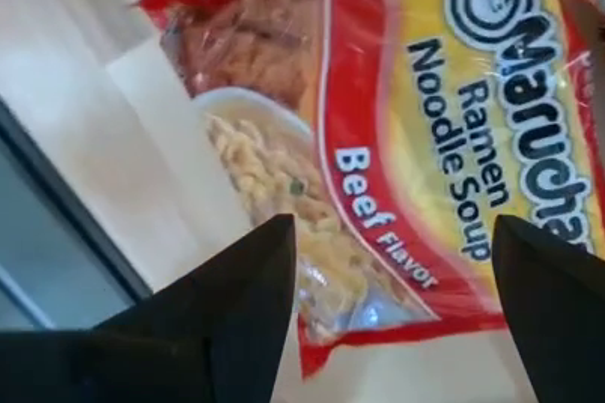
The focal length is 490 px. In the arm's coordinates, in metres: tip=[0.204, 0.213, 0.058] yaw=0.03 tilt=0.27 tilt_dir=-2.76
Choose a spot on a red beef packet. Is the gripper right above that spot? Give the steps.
Red beef packet: pixel (422, 119)
Where the gripper would land: (412, 186)
Offset right in the picture ≈ 0.001 m
Offset up in the picture ≈ 0.018 m
Picture right, in the arm's axes = (cos(yaw), sin(yaw)) = (cos(0.03), sin(0.03)) = (1.000, 0.030)
Picture up, in the arm's axes = (-sin(yaw), cos(yaw)) = (-0.030, 1.000)
Move = offset right · picture right + offset up · picture up = 0.001 · (1.000, 0.030) + 0.018 · (-0.030, 1.000) = (0.000, 0.018) m
Goal = tip + move = (0.204, 0.213) + (0.000, 0.018) = (0.204, 0.231) m
Distance to move = √(0.000² + 0.018²) = 0.018 m
Lined up (within 0.02 m)? 0.018 < 0.02, so yes
